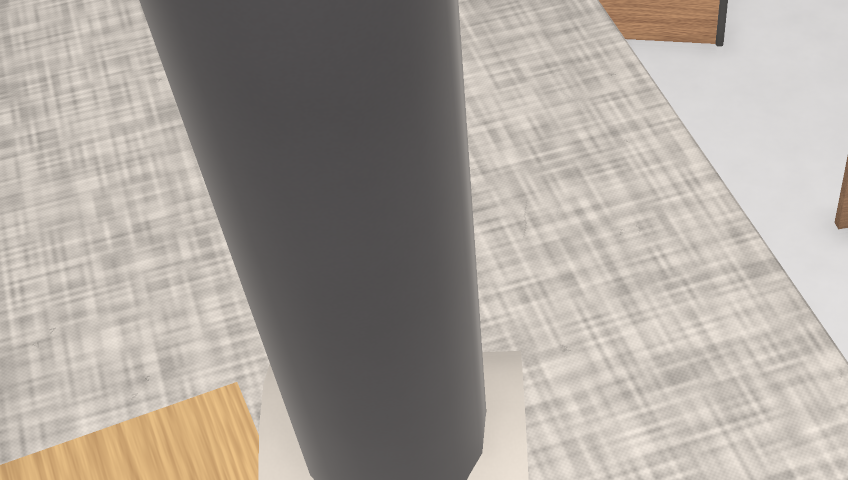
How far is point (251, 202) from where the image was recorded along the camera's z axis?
246 mm

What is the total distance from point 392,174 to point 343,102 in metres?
0.026

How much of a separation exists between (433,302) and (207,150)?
6.5 cm

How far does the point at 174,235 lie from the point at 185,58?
0.482 meters

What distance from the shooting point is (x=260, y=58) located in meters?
0.207

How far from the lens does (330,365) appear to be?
0.295m

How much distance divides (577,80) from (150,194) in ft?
0.757

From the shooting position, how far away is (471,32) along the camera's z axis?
2.580 feet

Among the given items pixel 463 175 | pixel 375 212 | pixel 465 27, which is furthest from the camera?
pixel 465 27

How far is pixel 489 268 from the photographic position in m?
0.660

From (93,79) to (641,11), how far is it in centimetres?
161.9

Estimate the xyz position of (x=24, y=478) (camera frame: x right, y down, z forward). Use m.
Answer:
(-0.167, 0.100, 0.592)

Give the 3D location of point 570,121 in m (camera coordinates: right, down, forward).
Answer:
(0.075, -0.061, 0.728)

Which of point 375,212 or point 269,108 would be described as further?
point 375,212

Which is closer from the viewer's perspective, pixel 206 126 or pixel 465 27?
pixel 206 126

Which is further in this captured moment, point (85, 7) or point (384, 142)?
point (85, 7)

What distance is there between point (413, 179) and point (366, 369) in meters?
0.064

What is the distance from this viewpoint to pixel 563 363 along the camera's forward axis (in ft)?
2.024

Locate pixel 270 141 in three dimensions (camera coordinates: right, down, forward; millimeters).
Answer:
(-24, -16, 226)

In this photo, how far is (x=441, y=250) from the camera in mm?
273

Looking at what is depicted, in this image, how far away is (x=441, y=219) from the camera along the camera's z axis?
26.5 centimetres

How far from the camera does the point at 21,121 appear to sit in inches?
29.86

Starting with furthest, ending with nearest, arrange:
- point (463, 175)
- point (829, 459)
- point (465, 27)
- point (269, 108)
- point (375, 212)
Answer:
point (465, 27), point (829, 459), point (463, 175), point (375, 212), point (269, 108)
